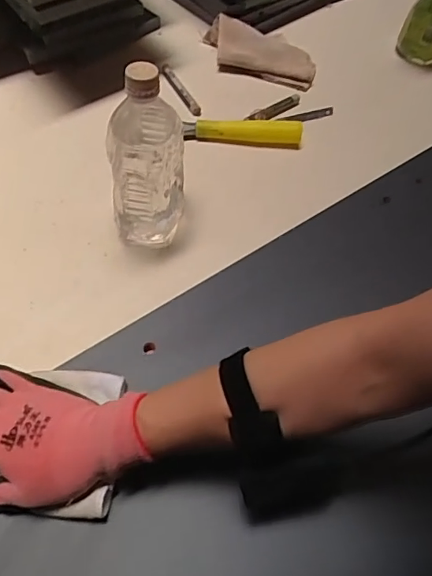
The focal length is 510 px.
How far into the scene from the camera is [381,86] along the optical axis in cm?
78.5

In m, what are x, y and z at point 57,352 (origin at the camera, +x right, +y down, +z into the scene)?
(-0.159, 0.064, 0.517)

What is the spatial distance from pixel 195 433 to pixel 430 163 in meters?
0.50

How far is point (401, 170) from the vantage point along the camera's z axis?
656mm

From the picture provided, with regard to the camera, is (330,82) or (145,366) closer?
(145,366)

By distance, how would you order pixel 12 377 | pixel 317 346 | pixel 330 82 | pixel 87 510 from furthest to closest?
pixel 330 82 > pixel 12 377 > pixel 87 510 > pixel 317 346

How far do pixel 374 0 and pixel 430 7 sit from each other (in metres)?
0.23

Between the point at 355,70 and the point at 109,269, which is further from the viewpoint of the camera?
the point at 355,70

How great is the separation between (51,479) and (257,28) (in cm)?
72.8

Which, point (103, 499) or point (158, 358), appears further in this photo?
point (158, 358)

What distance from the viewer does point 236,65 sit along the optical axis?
29.57 inches

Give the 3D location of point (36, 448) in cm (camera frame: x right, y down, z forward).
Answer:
(-13.4, 11.9, 39.1)

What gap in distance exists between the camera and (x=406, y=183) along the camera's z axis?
65.4cm

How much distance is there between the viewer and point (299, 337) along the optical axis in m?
0.37

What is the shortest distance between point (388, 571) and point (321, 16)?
857 mm

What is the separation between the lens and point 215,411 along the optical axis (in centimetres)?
36.5

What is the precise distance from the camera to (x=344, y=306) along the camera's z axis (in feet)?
1.78

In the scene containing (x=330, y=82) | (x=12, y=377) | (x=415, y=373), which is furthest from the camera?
(x=330, y=82)

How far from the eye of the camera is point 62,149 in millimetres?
657

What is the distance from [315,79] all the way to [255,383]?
57.3 cm

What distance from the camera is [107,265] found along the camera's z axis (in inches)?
22.12

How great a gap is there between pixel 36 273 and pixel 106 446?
0.782 ft

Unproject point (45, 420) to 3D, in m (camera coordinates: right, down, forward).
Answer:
(-0.133, 0.103, 0.407)
